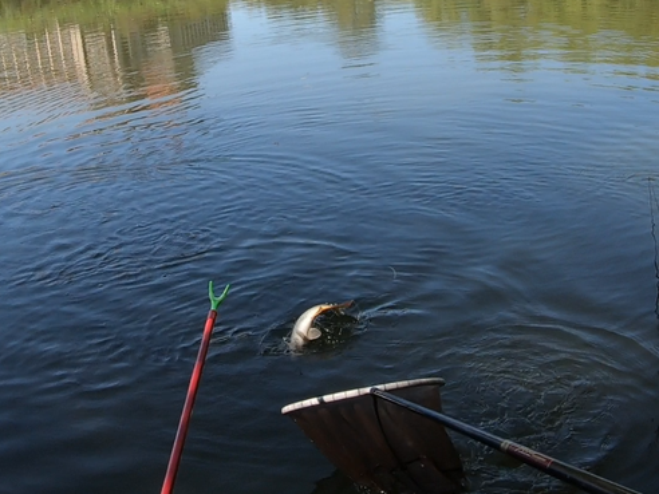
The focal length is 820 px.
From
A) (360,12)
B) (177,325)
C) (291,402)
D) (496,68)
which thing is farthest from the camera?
(360,12)

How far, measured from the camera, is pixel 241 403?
668 centimetres

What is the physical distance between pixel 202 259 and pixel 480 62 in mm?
12007

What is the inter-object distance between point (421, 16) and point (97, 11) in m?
14.0

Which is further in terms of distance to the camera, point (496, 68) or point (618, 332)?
point (496, 68)

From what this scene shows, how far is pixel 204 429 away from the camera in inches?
252

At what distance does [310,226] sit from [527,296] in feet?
10.1

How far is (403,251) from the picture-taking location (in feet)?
30.2

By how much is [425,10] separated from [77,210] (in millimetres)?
21113

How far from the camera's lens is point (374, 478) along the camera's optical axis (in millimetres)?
5412

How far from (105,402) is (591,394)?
3.92m

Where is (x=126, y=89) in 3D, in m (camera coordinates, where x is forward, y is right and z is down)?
(18.90, -4.62, -3.60)

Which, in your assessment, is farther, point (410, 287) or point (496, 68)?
point (496, 68)

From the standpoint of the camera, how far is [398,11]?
30.8 metres

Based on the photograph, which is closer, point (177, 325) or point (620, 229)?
point (177, 325)

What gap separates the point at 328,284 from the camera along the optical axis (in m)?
8.55

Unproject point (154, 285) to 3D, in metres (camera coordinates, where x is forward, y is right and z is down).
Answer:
(8.71, -1.83, 0.41)

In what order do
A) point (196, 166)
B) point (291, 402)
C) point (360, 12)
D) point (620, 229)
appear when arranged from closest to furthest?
point (291, 402)
point (620, 229)
point (196, 166)
point (360, 12)

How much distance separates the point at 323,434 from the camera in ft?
17.1

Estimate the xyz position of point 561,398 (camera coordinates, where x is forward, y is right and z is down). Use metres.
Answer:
(6.28, 1.78, 1.16)

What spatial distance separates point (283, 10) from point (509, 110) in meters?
20.8

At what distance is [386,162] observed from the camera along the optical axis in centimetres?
1223

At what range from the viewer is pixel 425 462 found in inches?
209
